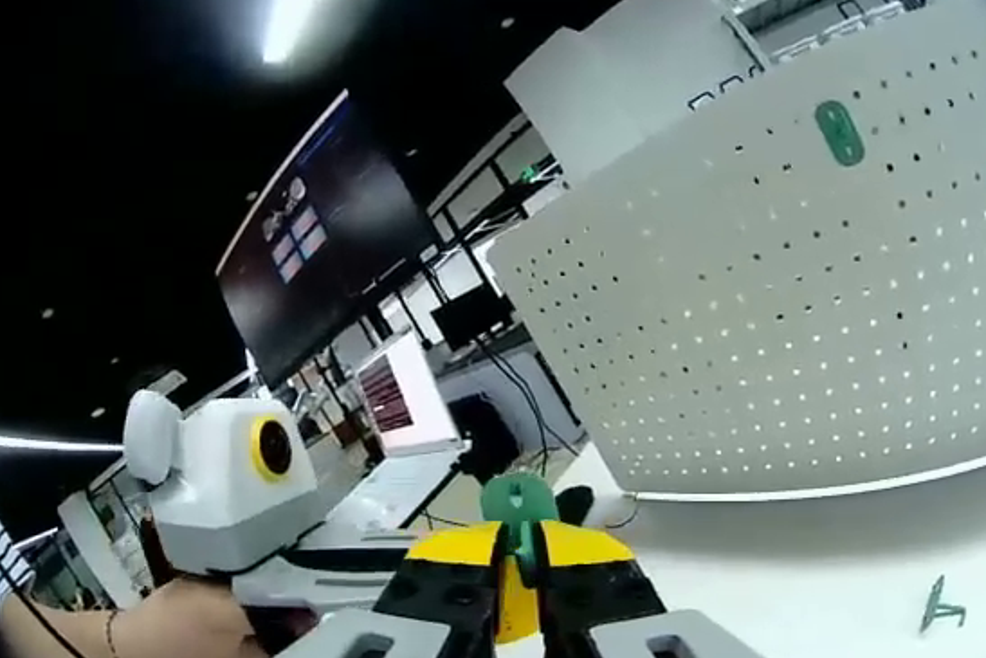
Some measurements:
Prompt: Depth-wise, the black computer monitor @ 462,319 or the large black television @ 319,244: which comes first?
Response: large black television

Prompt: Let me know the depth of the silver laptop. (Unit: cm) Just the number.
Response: 76.4

